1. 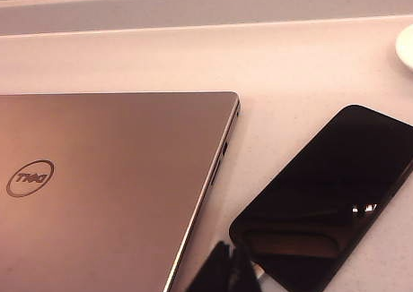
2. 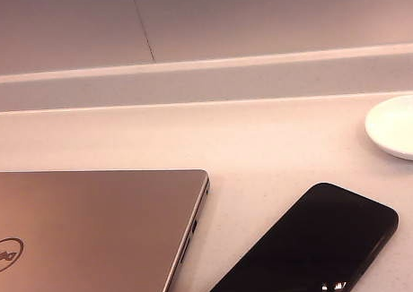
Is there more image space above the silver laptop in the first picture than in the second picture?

no

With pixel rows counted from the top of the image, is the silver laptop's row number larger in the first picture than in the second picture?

no

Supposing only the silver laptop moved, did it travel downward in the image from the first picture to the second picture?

yes

